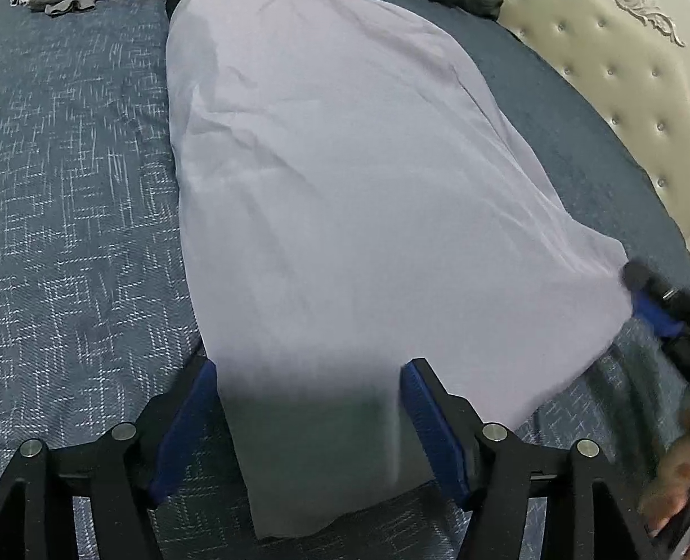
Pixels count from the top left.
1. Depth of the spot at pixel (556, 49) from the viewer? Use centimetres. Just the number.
67.2
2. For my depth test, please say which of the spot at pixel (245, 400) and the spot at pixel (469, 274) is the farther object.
spot at pixel (469, 274)
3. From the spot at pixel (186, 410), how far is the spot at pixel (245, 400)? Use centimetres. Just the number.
2.7
